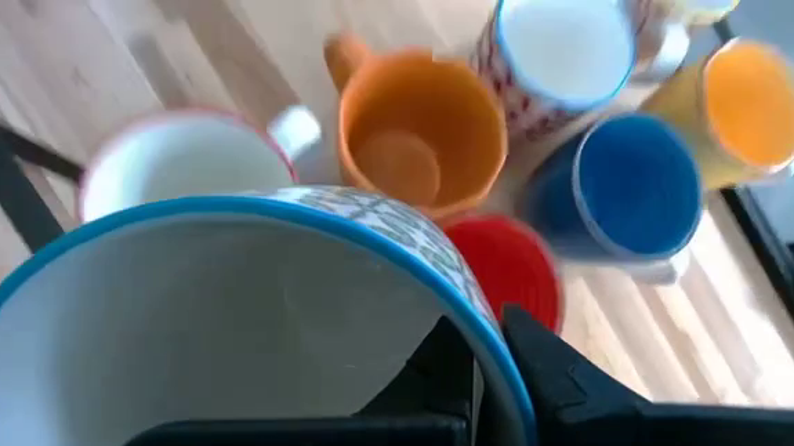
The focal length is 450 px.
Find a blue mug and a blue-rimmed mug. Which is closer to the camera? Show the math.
Blue mug: pixel (612, 205), depth ≈ 29.6 cm
Blue-rimmed mug: pixel (178, 352), depth ≈ 11.3 cm
Compare the depths: 11.3 < 29.6
Closer to the camera: blue-rimmed mug
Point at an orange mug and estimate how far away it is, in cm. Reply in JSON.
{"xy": [421, 123], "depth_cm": 30.2}
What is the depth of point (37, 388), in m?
0.09
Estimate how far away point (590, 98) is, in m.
0.25
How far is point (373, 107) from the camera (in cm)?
26.5
